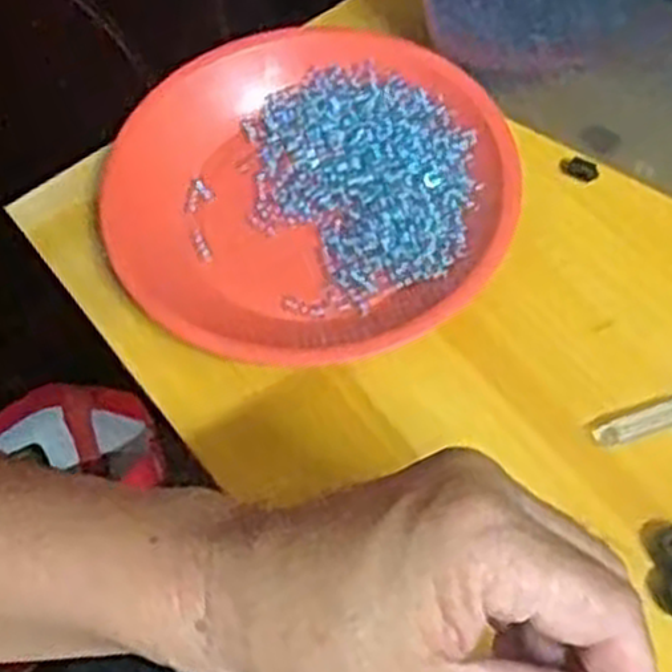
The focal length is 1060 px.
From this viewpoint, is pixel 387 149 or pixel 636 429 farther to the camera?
pixel 387 149

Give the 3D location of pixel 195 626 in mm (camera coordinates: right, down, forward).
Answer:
(-40, 82, 307)

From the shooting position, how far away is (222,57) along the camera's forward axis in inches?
21.96

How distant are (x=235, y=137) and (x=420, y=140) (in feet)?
0.325

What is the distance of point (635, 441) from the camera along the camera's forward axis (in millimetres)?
464

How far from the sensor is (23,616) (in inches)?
12.71

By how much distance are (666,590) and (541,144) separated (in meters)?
0.233

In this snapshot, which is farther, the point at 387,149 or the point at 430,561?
the point at 387,149

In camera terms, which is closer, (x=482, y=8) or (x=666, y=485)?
(x=666, y=485)

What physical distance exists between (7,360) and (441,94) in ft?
1.064

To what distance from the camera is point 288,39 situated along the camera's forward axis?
0.561 metres

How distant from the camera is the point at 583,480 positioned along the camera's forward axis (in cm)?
45.9

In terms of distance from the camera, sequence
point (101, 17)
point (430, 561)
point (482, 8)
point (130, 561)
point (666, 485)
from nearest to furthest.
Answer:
point (430, 561), point (130, 561), point (666, 485), point (482, 8), point (101, 17)

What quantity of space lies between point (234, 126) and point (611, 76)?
0.193m

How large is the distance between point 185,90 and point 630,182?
0.767 feet

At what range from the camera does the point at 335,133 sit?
1.788 ft

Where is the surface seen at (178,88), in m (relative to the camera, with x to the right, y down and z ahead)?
(-0.084, -0.131, 0.554)

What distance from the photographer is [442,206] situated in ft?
1.685

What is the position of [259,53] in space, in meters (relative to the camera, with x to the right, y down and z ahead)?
(-0.041, -0.151, 0.560)

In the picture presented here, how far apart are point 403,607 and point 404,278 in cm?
23.9

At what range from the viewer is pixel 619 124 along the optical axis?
1.728ft

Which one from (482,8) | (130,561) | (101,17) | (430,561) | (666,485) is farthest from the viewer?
(101,17)

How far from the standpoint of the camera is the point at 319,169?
1.762 feet
